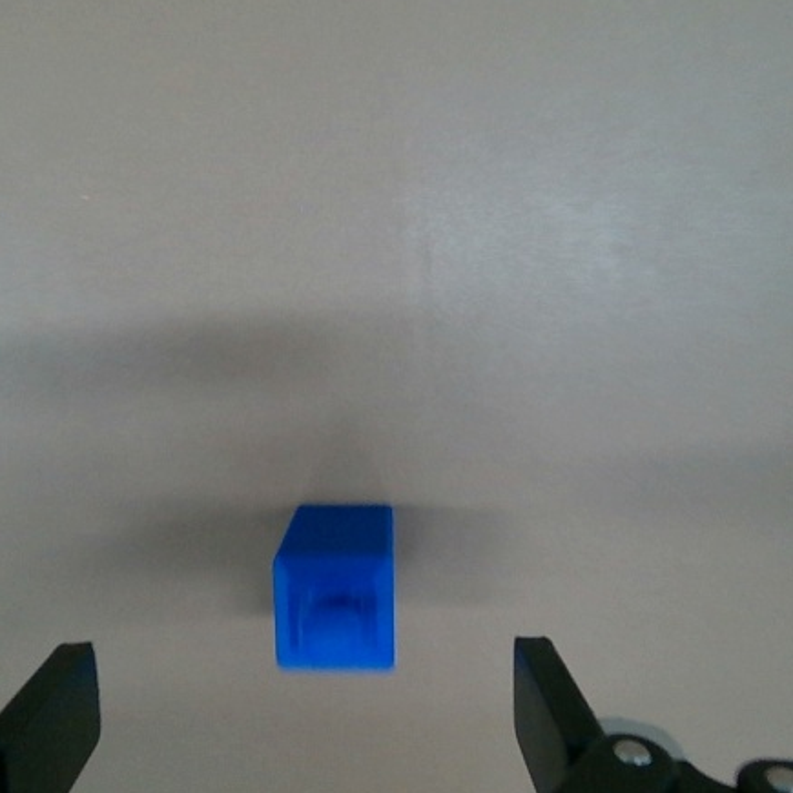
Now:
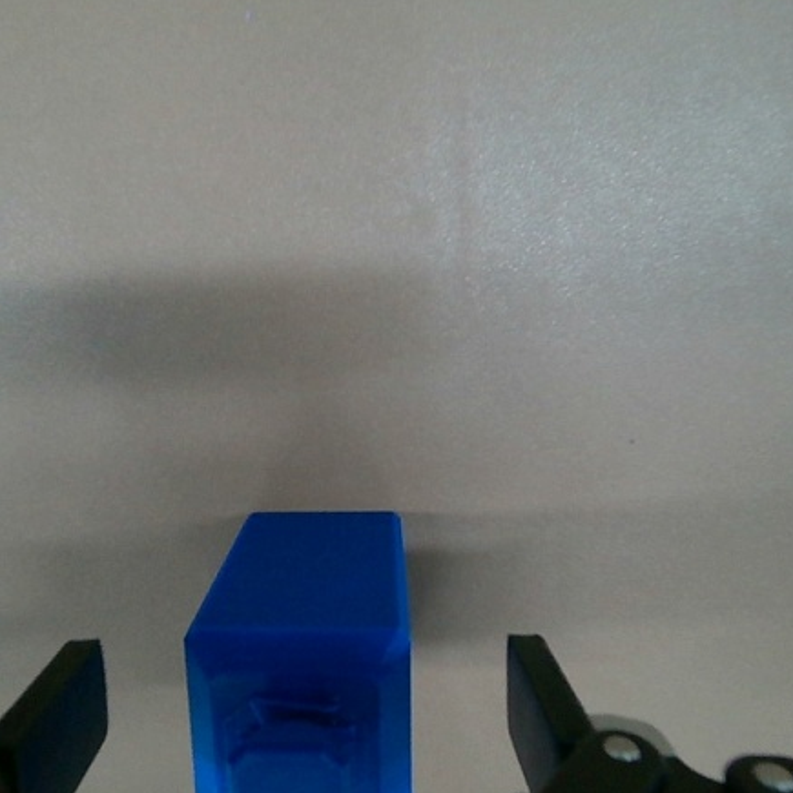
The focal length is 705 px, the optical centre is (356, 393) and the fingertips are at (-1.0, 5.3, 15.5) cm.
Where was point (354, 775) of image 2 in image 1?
[363, 631]
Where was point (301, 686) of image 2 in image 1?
[335, 592]
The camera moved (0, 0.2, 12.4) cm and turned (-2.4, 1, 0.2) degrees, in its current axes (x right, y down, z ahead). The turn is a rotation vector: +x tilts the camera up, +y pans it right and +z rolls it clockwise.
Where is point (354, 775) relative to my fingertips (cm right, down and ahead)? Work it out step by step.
Same point in image 1: (363, 631)
Lens distortion: small
Without the rotation = (363, 631) rotated by (2.4, -1, -0.2) degrees = (351, 599)
Parallax in y = 599 − 775 = -176 px
Pixels from centre = 599 − 393 = 206 px
Depth = (focal length × move down − pixels from centre × move ahead) ÷ parallax = (705 × 0.2 − 206 × 12.4) ÷ (-176) = (141 − 2554.4) ÷ (-176) = -2413.4 ÷ (-176) = 13.7 cm
Right of the camera = (x − centre x) × depth ÷ focal length = (354 − 356) × 13.7 ÷ 705 = 0.0 cm
Down from the camera = (y − centre y) × depth ÷ focal length = (775 − 393) × 13.7 ÷ 705 = 7.4 cm
Offset = (right, down, depth) − fingertips = (0.0, 7.4, 13.7) − (-1.0, 5.3, 15.5) = (1.0, 2.1, -1.8) cm
If I closed now, would that point be between the fingertips? no
